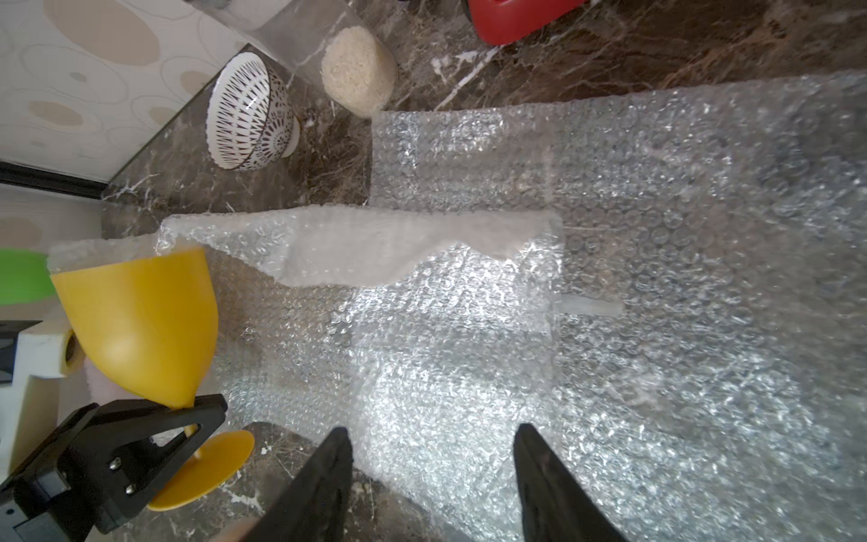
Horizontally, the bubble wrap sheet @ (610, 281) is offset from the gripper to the right.
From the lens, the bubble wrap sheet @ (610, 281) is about 0.196 meters away.
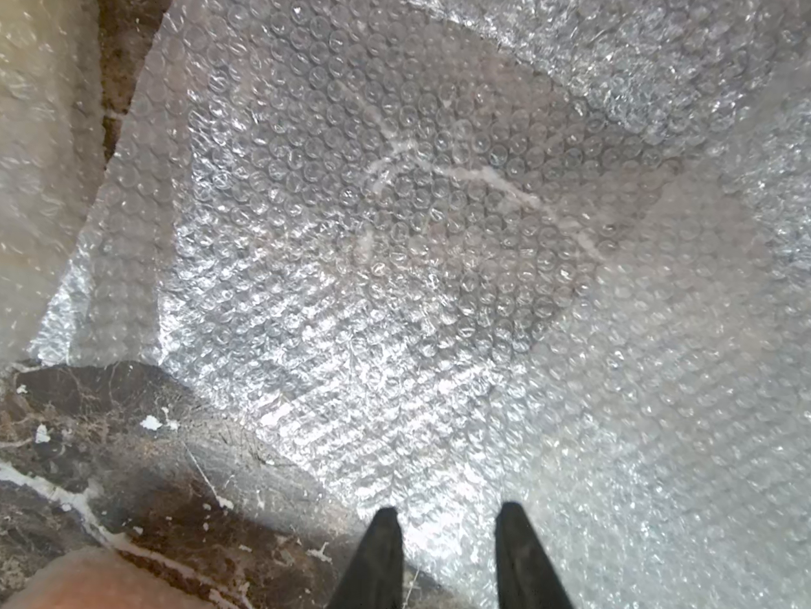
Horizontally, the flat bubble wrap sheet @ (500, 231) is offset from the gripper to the right.
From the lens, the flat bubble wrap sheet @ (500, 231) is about 0.217 meters away.
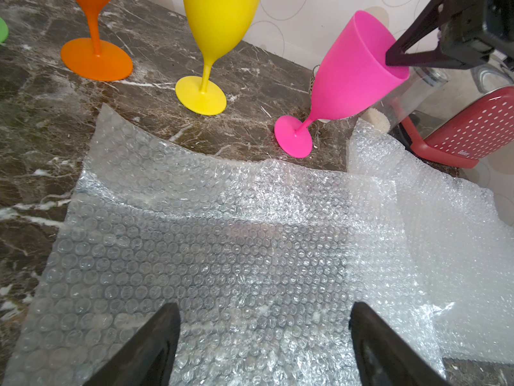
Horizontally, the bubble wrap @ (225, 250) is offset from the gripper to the left.
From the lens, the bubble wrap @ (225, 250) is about 0.229 meters away.
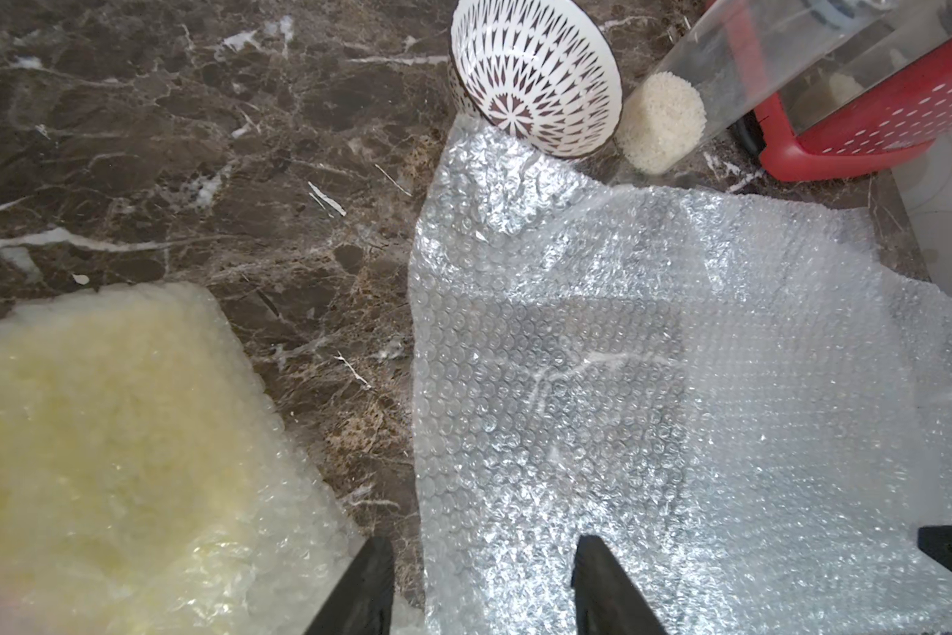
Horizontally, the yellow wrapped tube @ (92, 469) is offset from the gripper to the left.
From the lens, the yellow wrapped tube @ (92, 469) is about 0.115 meters away.
